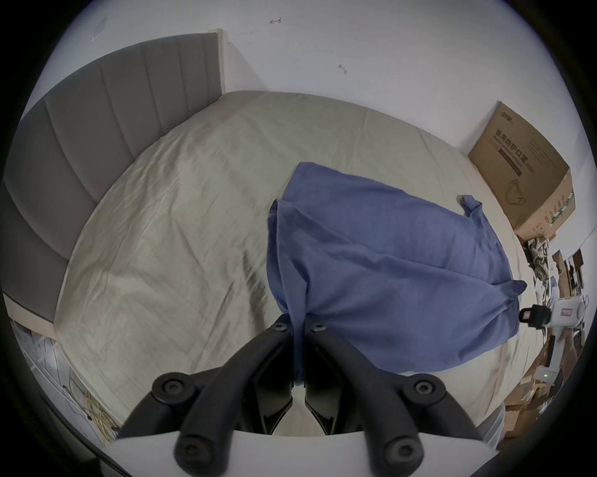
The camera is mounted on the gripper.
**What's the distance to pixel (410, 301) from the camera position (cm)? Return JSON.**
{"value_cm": 20.2}

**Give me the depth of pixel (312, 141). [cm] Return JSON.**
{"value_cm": 38.4}

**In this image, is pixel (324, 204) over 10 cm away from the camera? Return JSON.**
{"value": true}

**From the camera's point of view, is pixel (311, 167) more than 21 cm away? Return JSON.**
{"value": true}

